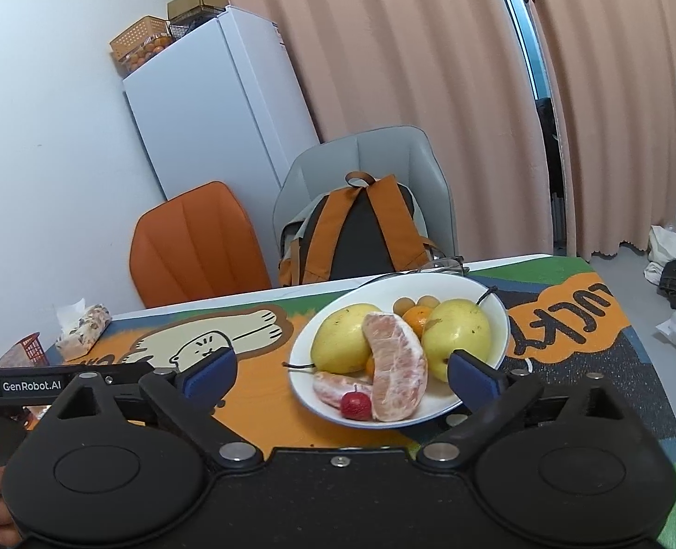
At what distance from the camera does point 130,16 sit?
99.5cm

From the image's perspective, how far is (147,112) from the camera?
1.046 meters

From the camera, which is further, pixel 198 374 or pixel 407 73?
pixel 407 73

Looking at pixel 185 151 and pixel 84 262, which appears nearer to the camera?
pixel 84 262

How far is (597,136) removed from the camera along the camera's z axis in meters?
1.083

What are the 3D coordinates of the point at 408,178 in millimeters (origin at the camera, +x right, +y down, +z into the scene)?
(158, -217, 751)

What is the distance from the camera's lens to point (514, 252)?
57.49 inches

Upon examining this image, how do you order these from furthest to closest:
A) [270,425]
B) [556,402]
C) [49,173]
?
[49,173]
[270,425]
[556,402]

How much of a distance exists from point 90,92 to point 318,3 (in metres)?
0.981

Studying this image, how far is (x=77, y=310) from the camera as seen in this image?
25.36 inches

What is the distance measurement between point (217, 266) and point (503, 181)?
119.4cm

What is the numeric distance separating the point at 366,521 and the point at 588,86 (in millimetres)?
1613

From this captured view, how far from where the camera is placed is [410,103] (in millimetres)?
1289

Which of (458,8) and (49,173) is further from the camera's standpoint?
(458,8)

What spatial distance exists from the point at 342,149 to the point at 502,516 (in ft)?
2.984

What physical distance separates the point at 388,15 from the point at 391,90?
13.17 inches

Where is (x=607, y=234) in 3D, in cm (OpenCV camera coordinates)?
(129.4, -18.7, 128.7)

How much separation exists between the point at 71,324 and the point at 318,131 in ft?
3.979

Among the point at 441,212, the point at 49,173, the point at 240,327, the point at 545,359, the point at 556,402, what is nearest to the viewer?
the point at 556,402

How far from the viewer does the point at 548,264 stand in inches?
14.94

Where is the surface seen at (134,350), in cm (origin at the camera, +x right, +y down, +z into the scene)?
(-36.2, 13.7, 53.4)

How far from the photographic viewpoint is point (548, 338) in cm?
28.5

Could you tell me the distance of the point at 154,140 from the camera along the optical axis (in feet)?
3.603
